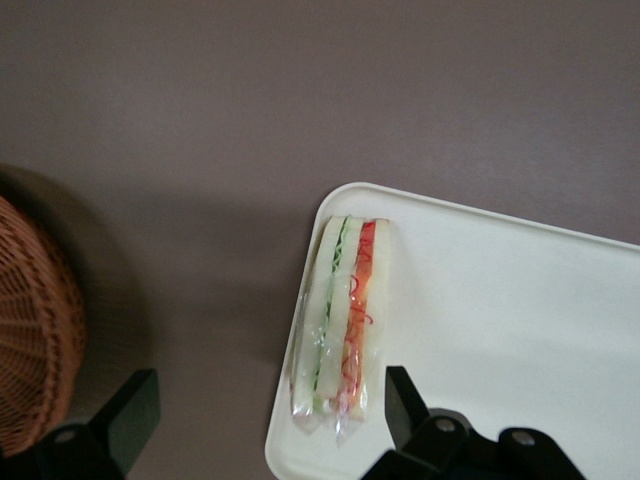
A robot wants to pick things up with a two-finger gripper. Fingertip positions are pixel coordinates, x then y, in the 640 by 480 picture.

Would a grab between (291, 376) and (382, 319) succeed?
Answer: No

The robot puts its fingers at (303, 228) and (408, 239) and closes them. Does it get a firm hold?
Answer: No

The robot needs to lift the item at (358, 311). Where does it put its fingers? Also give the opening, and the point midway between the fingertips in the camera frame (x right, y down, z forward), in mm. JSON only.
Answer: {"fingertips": [[293, 304], [396, 327]], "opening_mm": 79, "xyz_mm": [16, 53, 293]}

